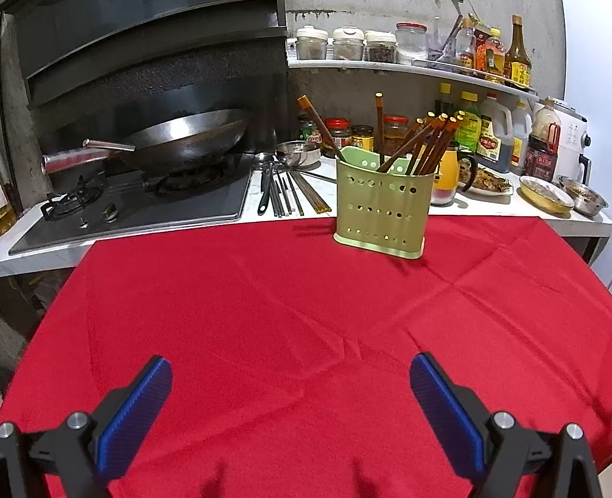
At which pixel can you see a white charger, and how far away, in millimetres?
The camera can't see the white charger from here.
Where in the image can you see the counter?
(195,227)
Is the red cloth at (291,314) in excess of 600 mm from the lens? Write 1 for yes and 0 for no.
0
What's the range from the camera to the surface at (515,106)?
I'd estimate 739 mm.
